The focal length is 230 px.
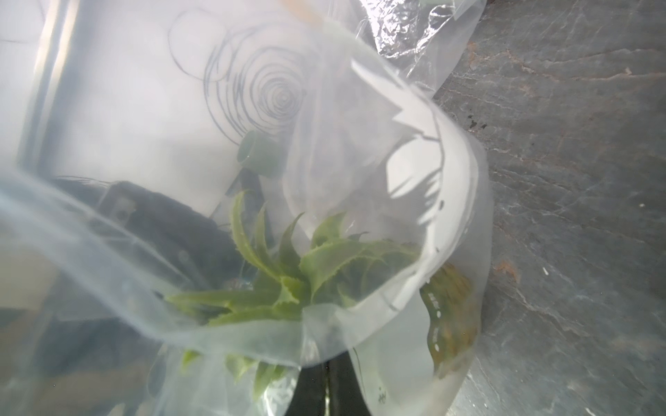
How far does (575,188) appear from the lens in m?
0.19

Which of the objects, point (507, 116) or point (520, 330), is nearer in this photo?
point (520, 330)

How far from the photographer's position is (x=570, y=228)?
18.6 cm

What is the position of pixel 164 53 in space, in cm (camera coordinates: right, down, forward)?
(-32.5, -28.8, 46.6)

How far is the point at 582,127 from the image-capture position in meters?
0.20

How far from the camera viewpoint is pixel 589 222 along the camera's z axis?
0.591ft

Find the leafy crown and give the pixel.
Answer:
(288, 280)

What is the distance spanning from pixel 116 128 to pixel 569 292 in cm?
75.3

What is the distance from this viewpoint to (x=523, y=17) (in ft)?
0.84

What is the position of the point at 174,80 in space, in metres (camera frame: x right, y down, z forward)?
(-0.329, -0.256, 0.503)

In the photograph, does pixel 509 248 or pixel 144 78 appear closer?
pixel 509 248

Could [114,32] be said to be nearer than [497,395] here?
No

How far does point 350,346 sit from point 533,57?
32.0cm

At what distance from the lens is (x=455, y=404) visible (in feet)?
0.67

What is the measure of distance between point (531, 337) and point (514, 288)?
3.4cm

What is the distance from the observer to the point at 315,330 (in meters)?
0.09

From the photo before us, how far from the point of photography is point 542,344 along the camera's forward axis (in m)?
0.18

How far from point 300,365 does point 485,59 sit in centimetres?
34.8
